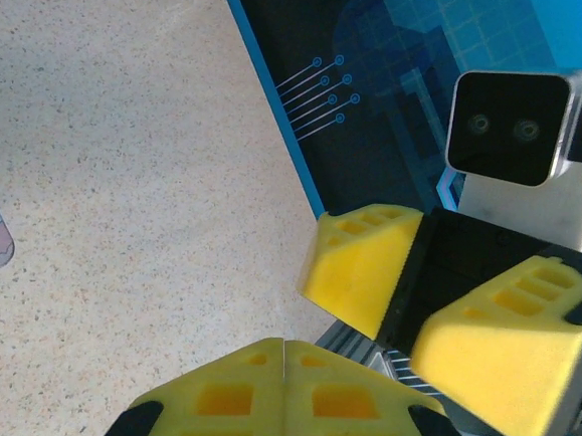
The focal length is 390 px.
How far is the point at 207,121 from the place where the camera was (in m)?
0.551

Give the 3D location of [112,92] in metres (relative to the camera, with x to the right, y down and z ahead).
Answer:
(-0.201, -0.141, 0.431)

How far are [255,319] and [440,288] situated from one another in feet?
1.203

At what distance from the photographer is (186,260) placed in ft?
1.449

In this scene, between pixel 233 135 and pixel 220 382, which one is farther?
pixel 233 135

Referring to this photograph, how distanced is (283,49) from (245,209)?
1.182 feet

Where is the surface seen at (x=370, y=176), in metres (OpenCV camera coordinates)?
(0.142, -0.075, 0.705)

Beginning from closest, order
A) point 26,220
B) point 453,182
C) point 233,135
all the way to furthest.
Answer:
point 26,220 → point 233,135 → point 453,182

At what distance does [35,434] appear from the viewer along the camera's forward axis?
0.279 m

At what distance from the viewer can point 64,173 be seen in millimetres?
359

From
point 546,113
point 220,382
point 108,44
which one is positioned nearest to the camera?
point 220,382

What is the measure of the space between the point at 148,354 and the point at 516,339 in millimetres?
351

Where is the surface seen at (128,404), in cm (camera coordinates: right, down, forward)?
(-14.4, 16.5, 34.0)

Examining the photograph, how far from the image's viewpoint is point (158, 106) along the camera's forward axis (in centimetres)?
48.2

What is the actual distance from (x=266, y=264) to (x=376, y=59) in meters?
0.390

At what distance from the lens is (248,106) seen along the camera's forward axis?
64.6 cm

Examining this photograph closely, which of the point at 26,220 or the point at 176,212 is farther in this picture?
the point at 176,212

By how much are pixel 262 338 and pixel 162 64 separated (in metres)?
0.382

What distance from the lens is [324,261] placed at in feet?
0.414

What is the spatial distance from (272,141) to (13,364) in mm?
491

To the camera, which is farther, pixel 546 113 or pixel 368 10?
pixel 368 10

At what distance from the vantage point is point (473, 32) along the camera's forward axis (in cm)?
58.2

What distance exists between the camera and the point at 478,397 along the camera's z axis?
0.311 ft
